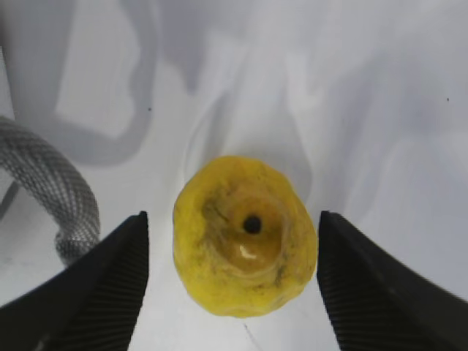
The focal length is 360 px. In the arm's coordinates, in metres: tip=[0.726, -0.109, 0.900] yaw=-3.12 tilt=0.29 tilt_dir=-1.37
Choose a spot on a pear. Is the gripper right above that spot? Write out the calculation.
Pear: at (245, 234)
Spot straight below the gripper: (233, 227)
Gap right in the image: about 0.005 m
Gap up in the image: about -0.003 m
Image right, in the arm's axes = (cos(yaw), sin(yaw)) = (cos(-3.12), sin(-3.12)) = (-1.000, -0.022)
Image up, in the arm's axes = (-sin(yaw), cos(yaw)) = (0.022, -1.000)
Move = gap right * image right + gap up * image up = 0.005 * (-1.000, -0.022) + (-0.003) * (0.022, -1.000) = (-0.005, 0.003) m
New position = tip + move = (0.726, -0.109) + (-0.005, 0.003) = (0.721, -0.106) m
Length of the move = sqrt((-0.005)^2 + 0.003^2) = 0.006 m
Lined up (within 0.02 m)? 0.006 < 0.02, so yes
